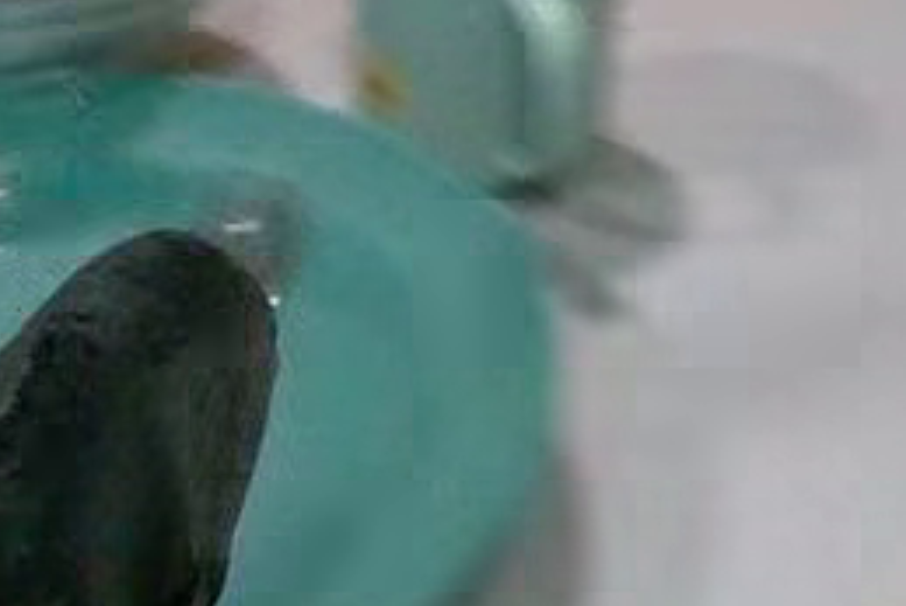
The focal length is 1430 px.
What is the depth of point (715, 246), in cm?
38.4
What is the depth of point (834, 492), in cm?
30.4
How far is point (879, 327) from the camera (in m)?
0.359
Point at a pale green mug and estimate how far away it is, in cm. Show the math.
Pixel: (494, 12)
Endpoints: (351, 19), (613, 19)
Size in the image = 613 - 351 = 262 px
Physical size ~ 7.0 cm
Distance from the camera = focal length * physical size / size in the image = 1430 * 7.0 / 262 = 38.2 cm
